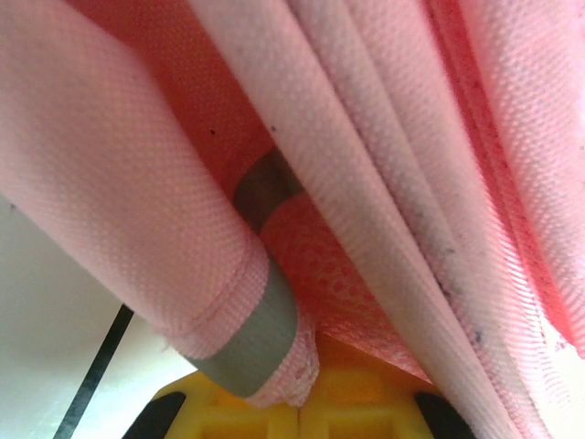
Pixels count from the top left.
[request] Camera distance of the bag seen at (110, 182)?
[reply] around 4.9 centimetres
[request] Estimate the distance from the camera to the spot at pixel (167, 344).
[reply] around 10.2 centimetres
[request] Give me the depth of the spot at pixel (455, 395).
[reply] around 6.2 centimetres
[request] Estimate the real-world distance between the bag seen at (110, 182) and the spot at pixel (167, 344).
[reply] around 6.7 centimetres
